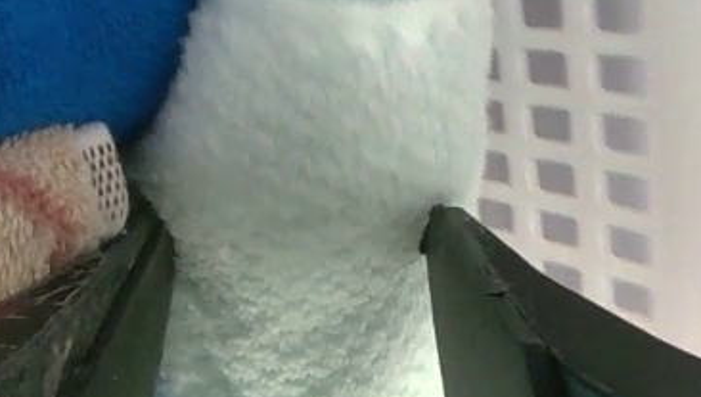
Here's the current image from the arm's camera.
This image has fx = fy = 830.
Is pixel (92, 56) more remote from the camera than pixel (456, 361)? Return a boolean.
Answer: false
Is pixel (518, 346) more remote from the camera than pixel (694, 60)? Return a boolean.
Answer: false
I'd like the distance from the camera to pixel (207, 177).
Answer: Roughly 129 millimetres from the viewpoint.
